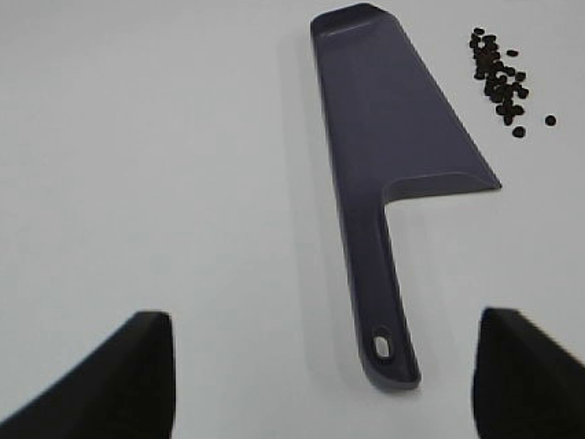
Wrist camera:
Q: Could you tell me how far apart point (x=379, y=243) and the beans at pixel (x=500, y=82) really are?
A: about 19.5 centimeters
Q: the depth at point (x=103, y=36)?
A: about 59.6 centimeters
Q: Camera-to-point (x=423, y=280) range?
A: about 42.6 centimeters
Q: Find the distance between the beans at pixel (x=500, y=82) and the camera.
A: about 52.9 centimeters
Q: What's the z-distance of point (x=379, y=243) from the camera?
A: about 42.8 centimeters
